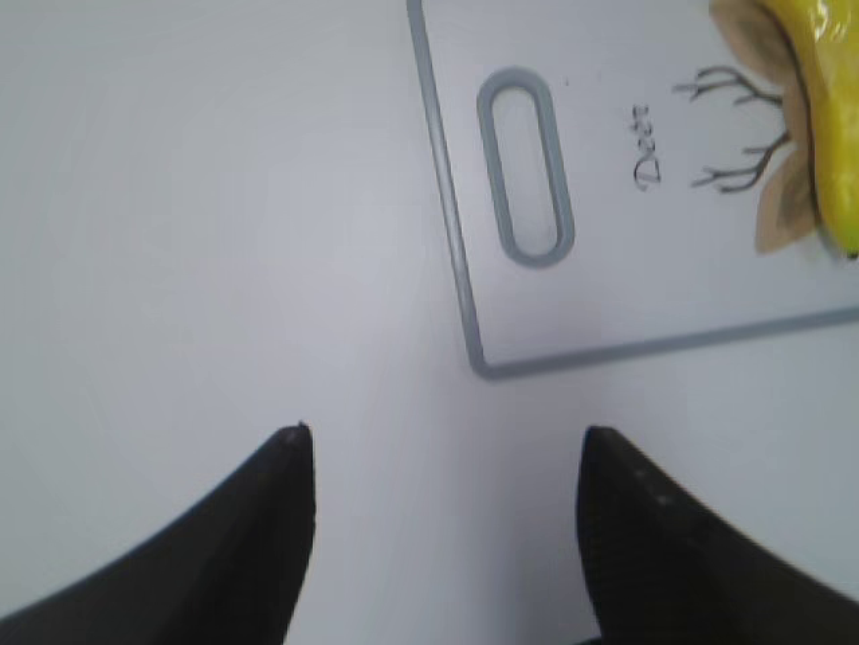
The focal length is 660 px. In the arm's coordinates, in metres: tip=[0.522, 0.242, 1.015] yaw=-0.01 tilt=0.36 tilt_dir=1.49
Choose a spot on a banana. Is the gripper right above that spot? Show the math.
Banana: pixel (822, 27)
Where the gripper would land: (426, 362)
Offset right in the picture ≈ 0.191 m
Offset up in the picture ≈ 0.168 m
Picture right, in the arm's axes = (cos(yaw), sin(yaw)) = (cos(-0.01), sin(-0.01)) = (1.000, -0.010)
Picture up, in the arm's axes = (-sin(yaw), cos(yaw)) = (0.010, 1.000)
Move = offset right × picture right + offset up × picture up = 0.191 × (1.000, -0.010) + 0.168 × (0.010, 1.000) = (0.193, 0.166) m
New position = tip + move = (0.522, 0.242) + (0.193, 0.166) = (0.715, 0.408) m
Distance to move = √(0.193² + 0.166²) = 0.255 m
Lined up (within 0.02 m)? 0.255 ≥ 0.02, so no
